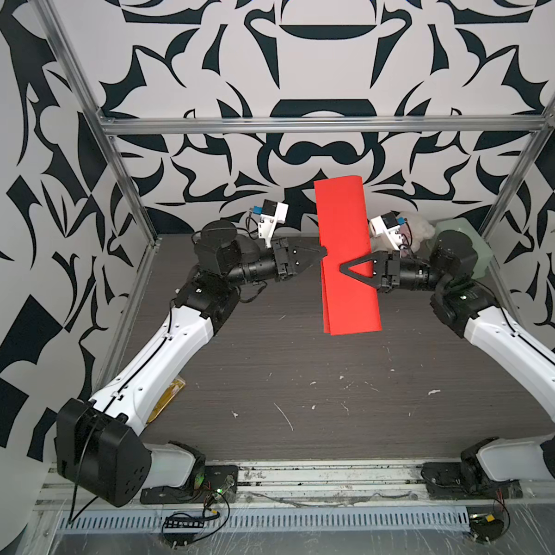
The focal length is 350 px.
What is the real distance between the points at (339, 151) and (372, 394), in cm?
67.4
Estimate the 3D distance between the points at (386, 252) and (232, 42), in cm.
60.9
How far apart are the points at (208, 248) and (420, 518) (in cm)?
69.0
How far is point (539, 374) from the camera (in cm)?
46.8
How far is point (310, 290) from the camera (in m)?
0.64
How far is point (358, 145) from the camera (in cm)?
101.3
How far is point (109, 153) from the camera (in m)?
0.99
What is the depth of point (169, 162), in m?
1.04
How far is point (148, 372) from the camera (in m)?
0.46
